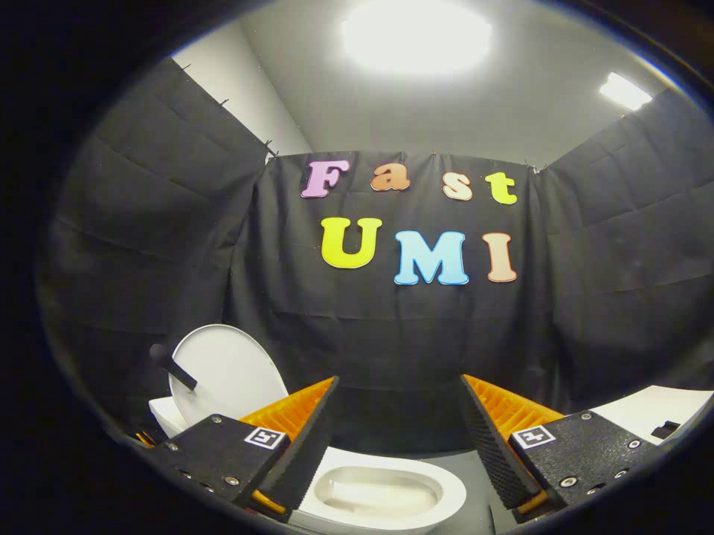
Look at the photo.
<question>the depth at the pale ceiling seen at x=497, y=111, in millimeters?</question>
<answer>1590 mm</answer>
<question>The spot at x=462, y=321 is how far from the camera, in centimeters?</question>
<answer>102.3 cm</answer>
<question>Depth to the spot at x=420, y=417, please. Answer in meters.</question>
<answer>0.932 m</answer>
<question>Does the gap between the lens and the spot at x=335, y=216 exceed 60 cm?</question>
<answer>yes</answer>
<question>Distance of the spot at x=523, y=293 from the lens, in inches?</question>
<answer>40.1 in</answer>
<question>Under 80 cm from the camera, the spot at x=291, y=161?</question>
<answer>no</answer>
